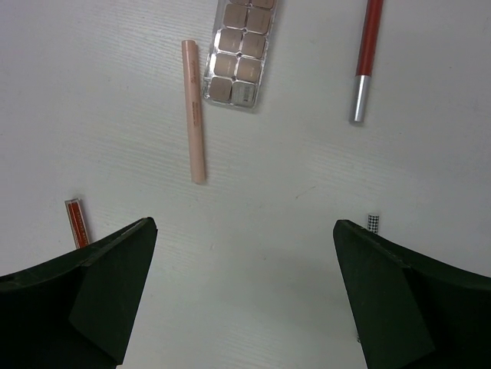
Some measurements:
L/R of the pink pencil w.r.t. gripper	Left
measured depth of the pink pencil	0.279m
